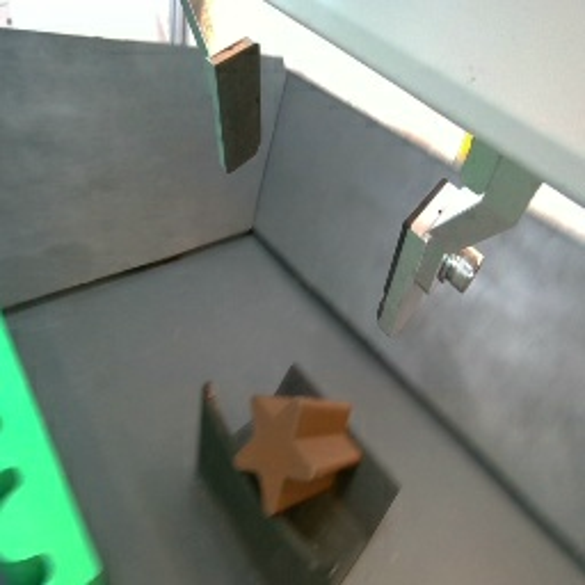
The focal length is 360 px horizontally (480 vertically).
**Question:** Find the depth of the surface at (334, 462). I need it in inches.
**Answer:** About 9.3 inches.

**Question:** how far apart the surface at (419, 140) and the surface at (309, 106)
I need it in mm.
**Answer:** About 175 millimetres.

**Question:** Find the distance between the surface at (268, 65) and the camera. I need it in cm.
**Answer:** Close to 57.4 centimetres.

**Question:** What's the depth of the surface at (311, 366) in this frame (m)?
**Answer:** Approximately 0.391 metres.

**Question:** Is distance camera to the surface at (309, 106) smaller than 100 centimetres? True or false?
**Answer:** True.

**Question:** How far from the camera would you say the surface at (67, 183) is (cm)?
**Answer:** Its depth is about 38.0 centimetres.

